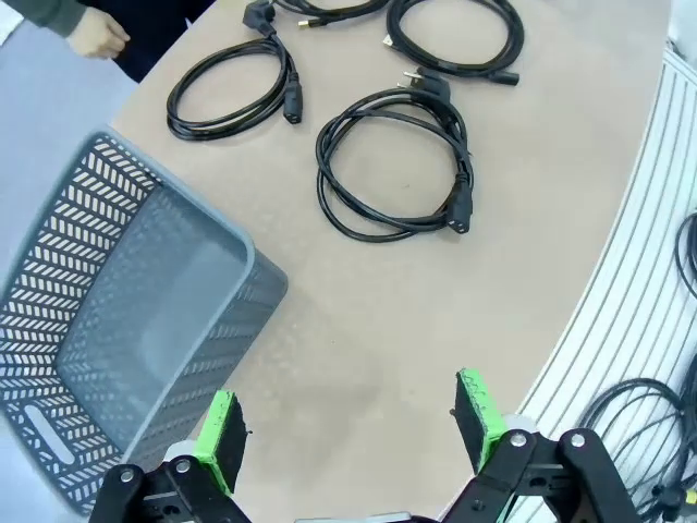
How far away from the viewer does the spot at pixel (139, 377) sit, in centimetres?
Close to 37.6 cm.
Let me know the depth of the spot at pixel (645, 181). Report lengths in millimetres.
It's 484 mm away.
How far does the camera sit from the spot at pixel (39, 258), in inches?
Somewhere near 12.1 in.
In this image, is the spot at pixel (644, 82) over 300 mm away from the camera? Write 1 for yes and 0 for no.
1
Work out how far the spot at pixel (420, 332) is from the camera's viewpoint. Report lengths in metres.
Around 0.356 m.
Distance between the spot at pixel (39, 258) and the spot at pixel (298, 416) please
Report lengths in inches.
Just about 12.0 in.
